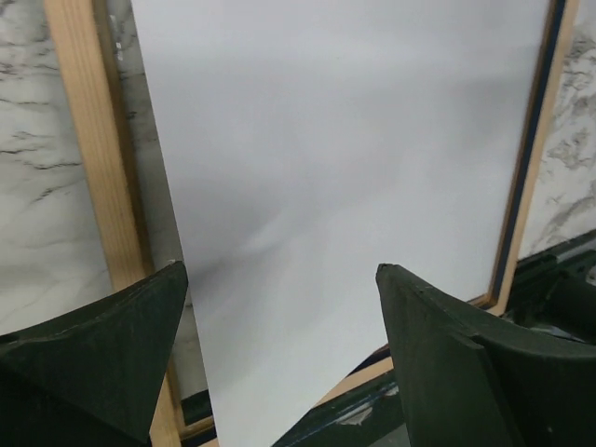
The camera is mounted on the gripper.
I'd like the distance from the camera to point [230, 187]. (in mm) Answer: 199 millimetres.
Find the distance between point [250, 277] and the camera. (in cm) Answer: 22.1 centimetres.
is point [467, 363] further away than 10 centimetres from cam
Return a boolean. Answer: False
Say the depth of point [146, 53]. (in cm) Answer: 16.0 centimetres.
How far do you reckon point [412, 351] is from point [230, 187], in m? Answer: 0.129 metres.
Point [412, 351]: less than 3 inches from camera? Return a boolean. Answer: False
